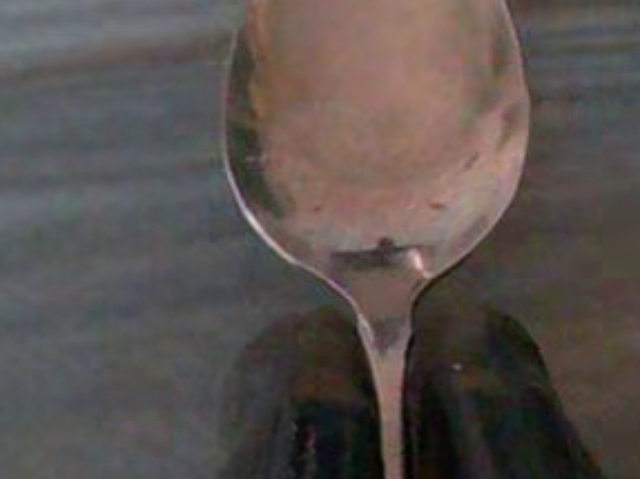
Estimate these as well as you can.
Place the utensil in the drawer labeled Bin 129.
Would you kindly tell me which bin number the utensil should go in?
Bin 129

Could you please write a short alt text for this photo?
Metal spoon between dark gripper fingers

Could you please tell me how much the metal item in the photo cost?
Sorry, the photo can't show that.

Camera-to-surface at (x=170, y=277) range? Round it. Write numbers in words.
Five inches

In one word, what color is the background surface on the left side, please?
Gray

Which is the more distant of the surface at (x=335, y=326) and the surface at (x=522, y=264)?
The surface at (x=522, y=264)

